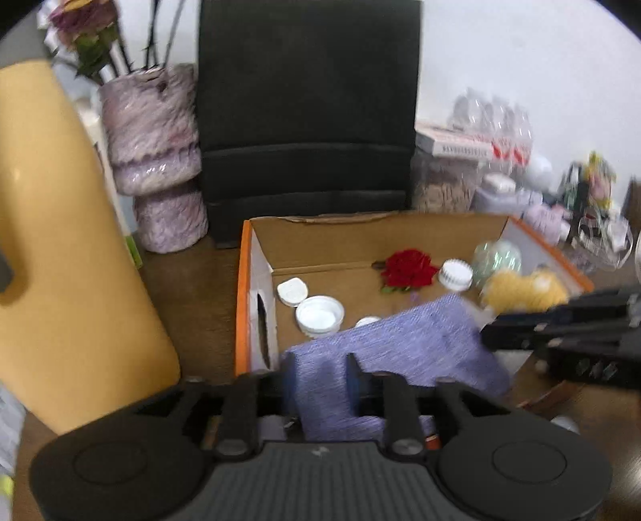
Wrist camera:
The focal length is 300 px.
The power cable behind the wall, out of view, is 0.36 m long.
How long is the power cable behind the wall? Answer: 0.36 m
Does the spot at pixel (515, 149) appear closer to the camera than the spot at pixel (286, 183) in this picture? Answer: no
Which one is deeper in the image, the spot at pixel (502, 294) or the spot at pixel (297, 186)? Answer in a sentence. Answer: The farther one is the spot at pixel (297, 186).
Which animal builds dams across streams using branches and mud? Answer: The beaver
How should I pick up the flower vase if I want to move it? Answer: Gently, keeping it upright
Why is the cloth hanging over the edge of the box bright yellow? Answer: The cloth over the box's edge isn't yellow; it's a bluish purple.
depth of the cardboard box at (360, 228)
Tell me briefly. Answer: Roughly 307 mm.
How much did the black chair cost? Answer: I can't tell from a photo
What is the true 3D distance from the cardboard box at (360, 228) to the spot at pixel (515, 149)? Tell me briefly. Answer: Close to 386 mm.
